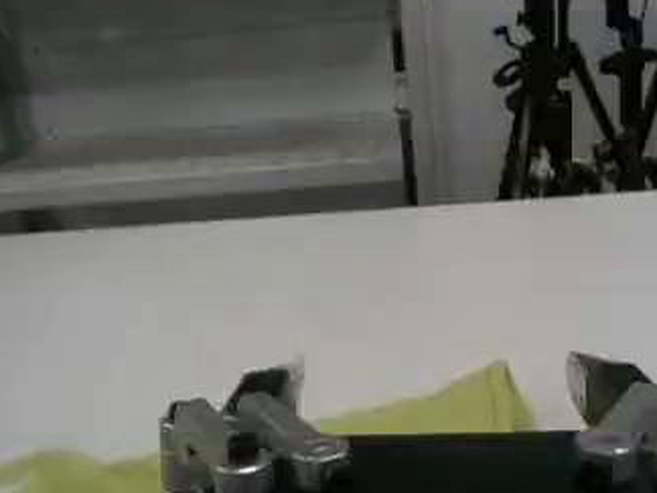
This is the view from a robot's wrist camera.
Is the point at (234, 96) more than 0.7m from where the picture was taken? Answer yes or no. yes
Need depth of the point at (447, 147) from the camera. About 1.58m.
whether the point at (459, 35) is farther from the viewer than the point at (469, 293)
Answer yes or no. yes
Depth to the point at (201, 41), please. Close to 1.49m.
